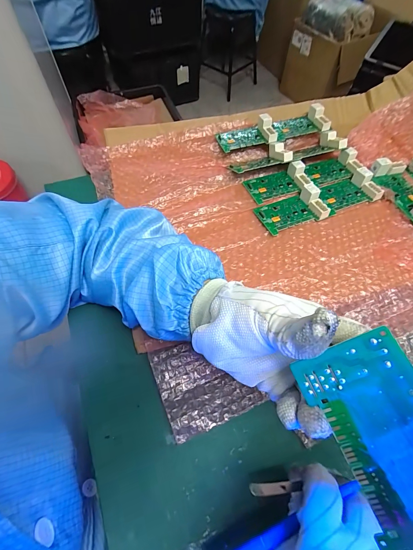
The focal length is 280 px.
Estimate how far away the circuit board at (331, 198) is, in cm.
41.2
